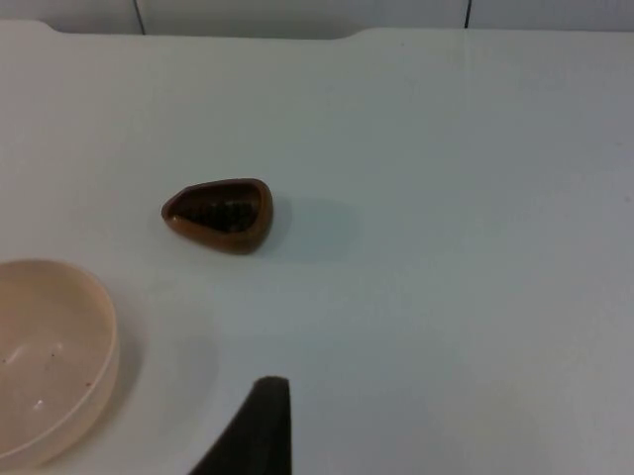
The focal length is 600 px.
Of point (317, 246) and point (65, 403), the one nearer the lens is point (65, 403).
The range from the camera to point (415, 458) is 15.4 inches.
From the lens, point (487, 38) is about 27.8 inches away.
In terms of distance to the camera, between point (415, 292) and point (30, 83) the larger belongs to point (30, 83).
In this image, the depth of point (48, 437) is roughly 13.9 inches.
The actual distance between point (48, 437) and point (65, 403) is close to 2.8 inches.
